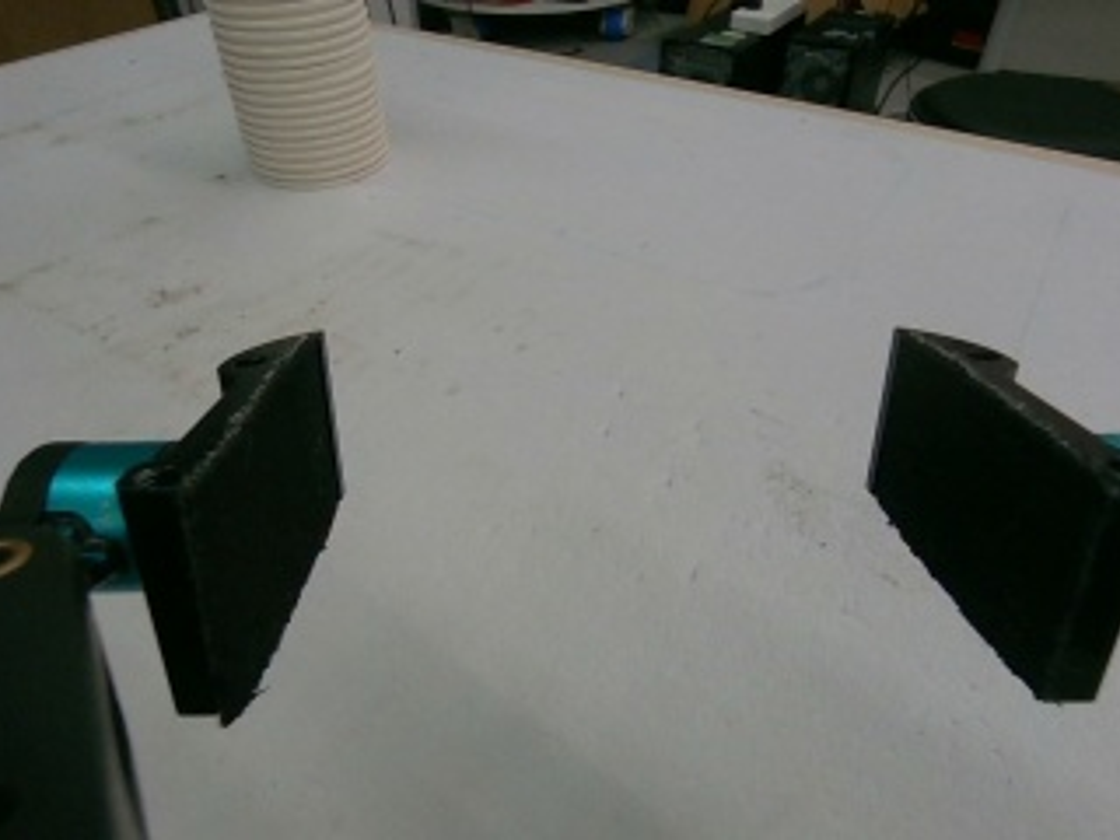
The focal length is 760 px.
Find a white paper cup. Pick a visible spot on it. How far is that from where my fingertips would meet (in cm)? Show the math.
Where the fingertips would meet: pixel (605, 463), depth ≈ 11.2 cm
White paper cup: pixel (292, 43), depth ≈ 33.5 cm
Forward = object depth − fingertip depth = 33.5 − 11.2 = 22.3 cm
Right of the fingertips ≈ -12.1 cm
Down from the fingertips ≈ -17.3 cm
Distance = √(forward² + right² + down²) = √(22.3² + (-12.1)² + (-17.3)²) = 30.7 cm
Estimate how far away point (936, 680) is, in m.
0.172
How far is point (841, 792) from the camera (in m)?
0.155
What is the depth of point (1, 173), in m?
0.404
